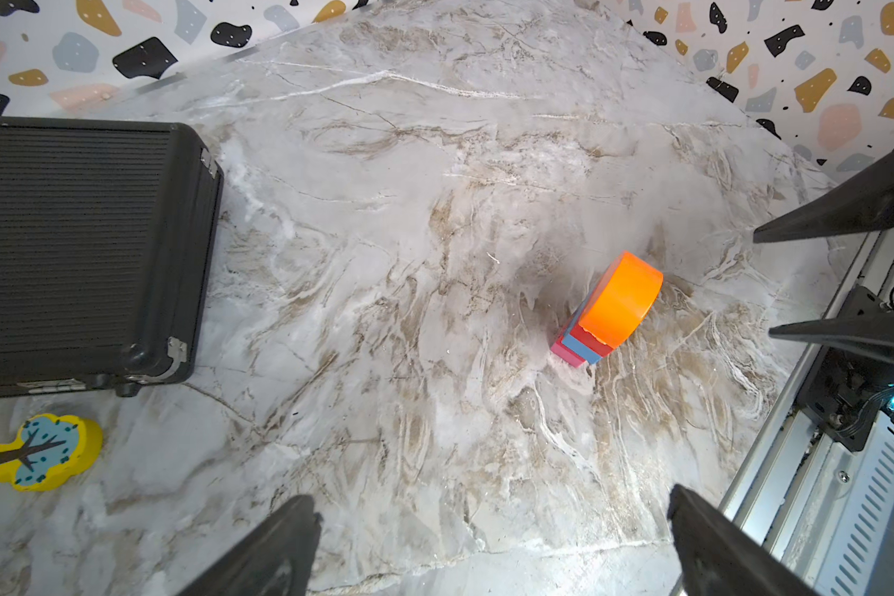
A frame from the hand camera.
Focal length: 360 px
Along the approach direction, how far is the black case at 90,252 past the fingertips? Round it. about 19 centimeters
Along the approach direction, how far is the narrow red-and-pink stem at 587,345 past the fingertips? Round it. about 17 centimeters
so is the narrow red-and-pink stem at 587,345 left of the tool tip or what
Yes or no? no
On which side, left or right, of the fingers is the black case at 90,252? left
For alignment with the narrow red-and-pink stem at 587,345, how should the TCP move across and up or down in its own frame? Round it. 7 centimeters to the right, 6 centimeters down
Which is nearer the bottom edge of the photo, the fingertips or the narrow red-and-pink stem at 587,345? the fingertips
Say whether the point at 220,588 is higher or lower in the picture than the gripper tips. lower
